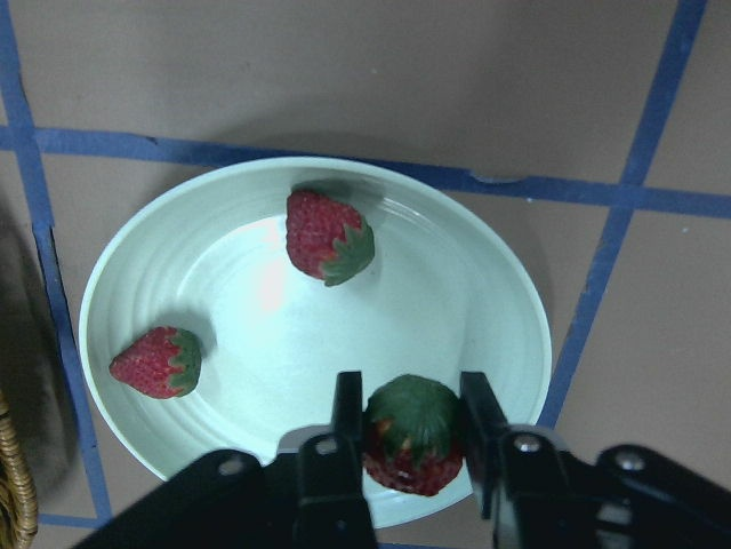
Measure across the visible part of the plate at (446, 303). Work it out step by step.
Real span ~ 17.8 cm
Opposite edges: (80, 340), (524, 271)
Span in pixels = sqrt((524 - 80)**2 + (340 - 271)**2) = 449 px
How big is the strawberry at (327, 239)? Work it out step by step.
Real span ~ 3.4 cm
Opposite edges: (287, 215), (368, 263)
Span in pixels = sqrt((368 - 287)**2 + (263 - 215)**2) = 94 px
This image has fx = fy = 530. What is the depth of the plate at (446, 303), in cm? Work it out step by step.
Depth = focal length * real span / span in pixels = 530 * 17.8 / 449 = 21.0 cm
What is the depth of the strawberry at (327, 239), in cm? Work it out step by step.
Depth = focal length * real span / span in pixels = 530 * 3.4 / 94 = 19.2 cm
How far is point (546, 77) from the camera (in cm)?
19.2
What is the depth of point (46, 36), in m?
0.188
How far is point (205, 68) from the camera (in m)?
0.192
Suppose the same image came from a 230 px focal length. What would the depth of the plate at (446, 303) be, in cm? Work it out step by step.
Depth = focal length * real span / span in pixels = 230 * 17.8 / 449 = 9.1 cm
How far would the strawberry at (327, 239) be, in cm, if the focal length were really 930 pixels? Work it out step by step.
Depth = focal length * real span / span in pixels = 930 * 3.4 / 94 = 33.6 cm
